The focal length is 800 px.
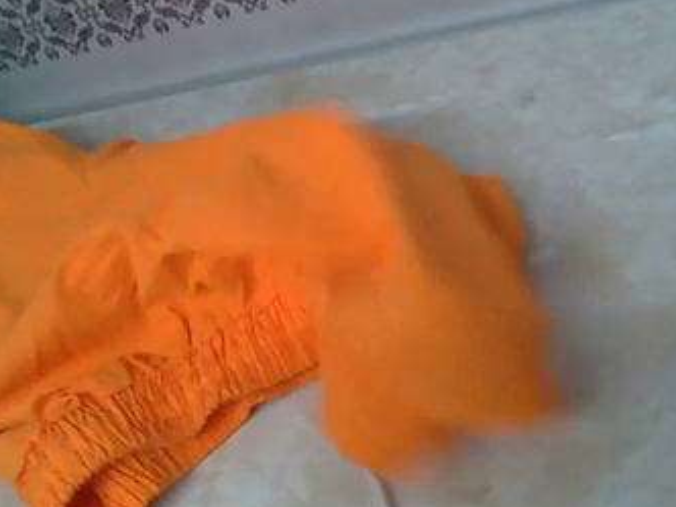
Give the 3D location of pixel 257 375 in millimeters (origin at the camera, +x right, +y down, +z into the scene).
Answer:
(-40, 61, 405)

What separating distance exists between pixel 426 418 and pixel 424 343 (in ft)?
0.102

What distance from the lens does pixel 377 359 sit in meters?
0.323

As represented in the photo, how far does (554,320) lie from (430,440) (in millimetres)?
98

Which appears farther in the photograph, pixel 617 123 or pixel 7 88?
pixel 7 88

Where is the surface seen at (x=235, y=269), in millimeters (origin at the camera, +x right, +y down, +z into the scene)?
(-52, 8, 409)

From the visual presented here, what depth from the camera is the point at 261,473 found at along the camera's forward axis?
39.4 centimetres

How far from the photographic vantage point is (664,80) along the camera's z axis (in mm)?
467

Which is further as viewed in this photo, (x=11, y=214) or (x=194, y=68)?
(x=194, y=68)

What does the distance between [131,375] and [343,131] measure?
0.164 metres

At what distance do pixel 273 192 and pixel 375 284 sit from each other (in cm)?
9.5

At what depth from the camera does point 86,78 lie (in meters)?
0.726

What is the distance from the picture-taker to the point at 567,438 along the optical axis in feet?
1.143

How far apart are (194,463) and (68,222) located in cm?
18.1

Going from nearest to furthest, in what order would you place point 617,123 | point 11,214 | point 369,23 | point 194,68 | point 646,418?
point 646,418, point 617,123, point 11,214, point 369,23, point 194,68

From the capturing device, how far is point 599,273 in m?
0.396

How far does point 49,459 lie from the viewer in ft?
1.245

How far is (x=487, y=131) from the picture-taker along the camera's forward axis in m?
0.494

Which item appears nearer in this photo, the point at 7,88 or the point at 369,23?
the point at 369,23

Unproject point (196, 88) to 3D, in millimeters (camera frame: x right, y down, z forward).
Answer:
(-121, -141, 677)

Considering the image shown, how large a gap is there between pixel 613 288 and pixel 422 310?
0.123 m

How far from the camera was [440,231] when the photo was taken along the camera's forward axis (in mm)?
348

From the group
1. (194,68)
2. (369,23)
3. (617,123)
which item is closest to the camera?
(617,123)
